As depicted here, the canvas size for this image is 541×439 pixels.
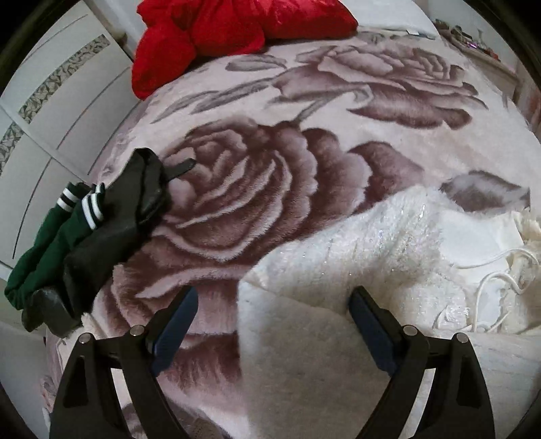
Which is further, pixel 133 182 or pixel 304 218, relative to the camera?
pixel 133 182

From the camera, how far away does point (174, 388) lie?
174mm

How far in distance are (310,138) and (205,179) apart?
0.18m

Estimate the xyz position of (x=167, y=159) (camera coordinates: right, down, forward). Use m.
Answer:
(-0.227, -0.152, 0.390)

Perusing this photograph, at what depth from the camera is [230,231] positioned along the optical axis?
25.6 cm

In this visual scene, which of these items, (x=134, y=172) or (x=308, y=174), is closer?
(x=308, y=174)

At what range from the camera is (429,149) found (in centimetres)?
23.7

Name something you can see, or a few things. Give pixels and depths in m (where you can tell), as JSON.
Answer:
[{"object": "red quilt", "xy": [216, 30]}, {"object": "pink rose-print blanket", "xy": [236, 188], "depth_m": 0.286}, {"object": "white wardrobe", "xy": [44, 111]}, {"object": "large fluffy white garment", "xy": [355, 270]}]

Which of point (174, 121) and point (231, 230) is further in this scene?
point (174, 121)

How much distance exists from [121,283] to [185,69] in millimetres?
964

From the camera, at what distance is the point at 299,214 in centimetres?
24.4

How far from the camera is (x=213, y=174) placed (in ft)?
1.04

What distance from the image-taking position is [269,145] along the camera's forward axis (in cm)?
31.6

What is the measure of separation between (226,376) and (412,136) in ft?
1.38

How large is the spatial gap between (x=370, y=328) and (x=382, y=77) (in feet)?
1.69

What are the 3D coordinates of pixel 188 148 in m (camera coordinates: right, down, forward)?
(-0.177, -0.171, 0.388)

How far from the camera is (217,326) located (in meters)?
0.20

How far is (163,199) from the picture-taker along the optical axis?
0.30 meters
